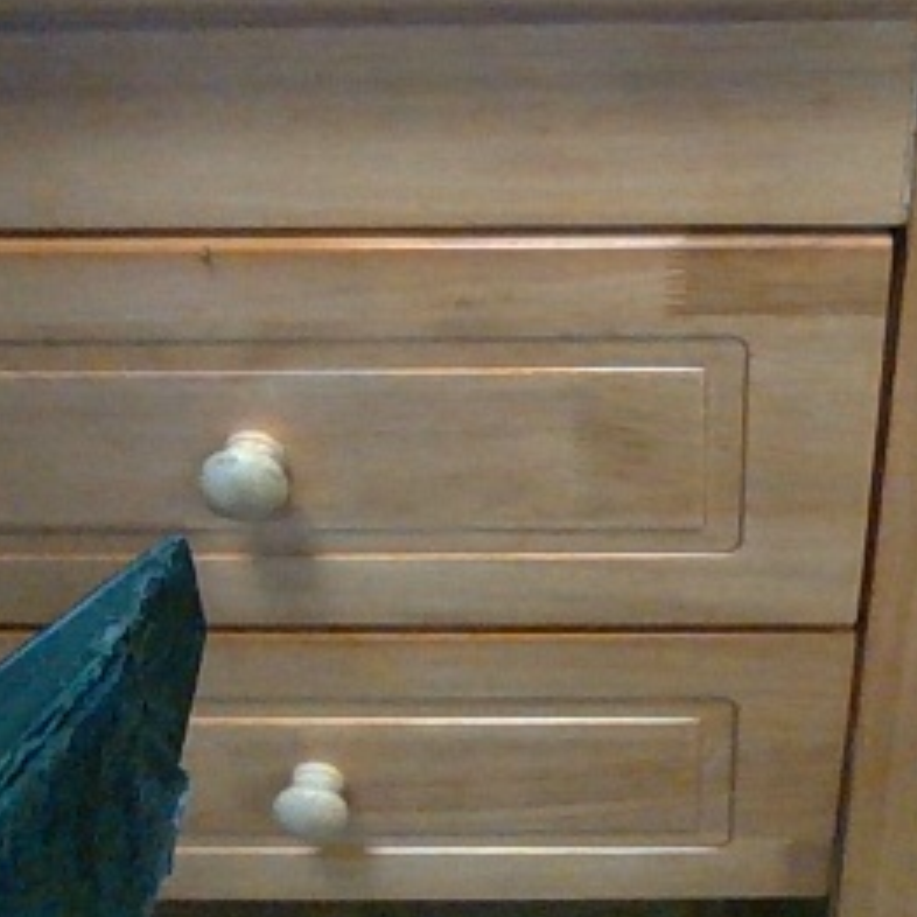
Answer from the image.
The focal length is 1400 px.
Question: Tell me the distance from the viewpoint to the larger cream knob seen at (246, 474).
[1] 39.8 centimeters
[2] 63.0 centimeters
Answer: 1

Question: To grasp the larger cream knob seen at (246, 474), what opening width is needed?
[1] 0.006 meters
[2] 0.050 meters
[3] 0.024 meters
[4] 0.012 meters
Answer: 3

